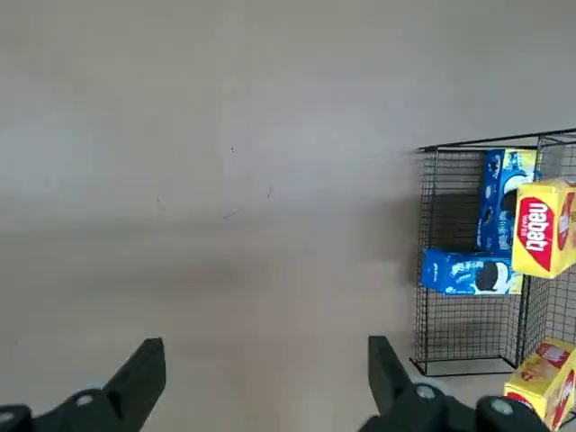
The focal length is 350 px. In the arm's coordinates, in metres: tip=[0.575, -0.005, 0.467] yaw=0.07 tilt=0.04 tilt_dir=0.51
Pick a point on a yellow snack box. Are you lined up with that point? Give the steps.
Yellow snack box: at (544, 227)
Spot straight below the gripper: (275, 223)
Offset right in the picture ≈ 0.266 m
Offset up in the picture ≈ 0.025 m
Picture right, in the arm's axes = (cos(yaw), sin(yaw)) = (cos(0.07), sin(0.07)) = (0.998, 0.070)
Picture up, in the arm's axes = (-sin(yaw), cos(yaw)) = (-0.070, 0.998)
Move = offset right * picture right + offset up * picture up = 0.266 * (0.998, 0.070) + 0.025 * (-0.070, 0.998) = (0.264, 0.044) m
Goal = tip + move = (0.575, -0.005) + (0.264, 0.044) = (0.839, 0.039) m
Distance to move = sqrt(0.264^2 + 0.044^2) = 0.268 m
Lined up (within 0.02 m)? 0.268 >= 0.02, so no
